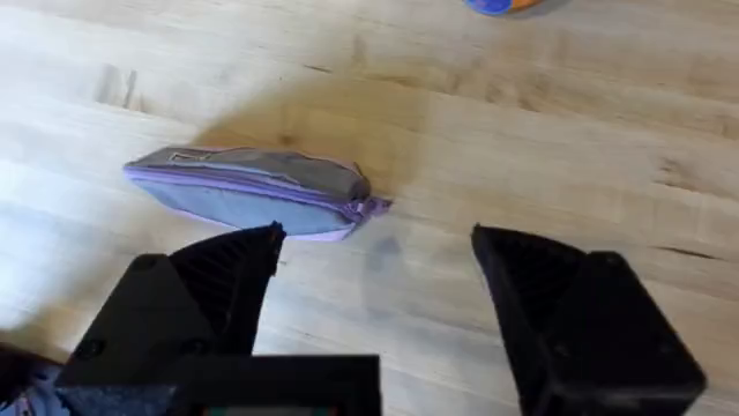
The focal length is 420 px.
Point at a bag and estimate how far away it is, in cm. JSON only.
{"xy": [249, 193], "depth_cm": 36.8}
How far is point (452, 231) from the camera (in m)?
0.423
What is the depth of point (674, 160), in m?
0.403
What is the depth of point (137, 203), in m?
0.475
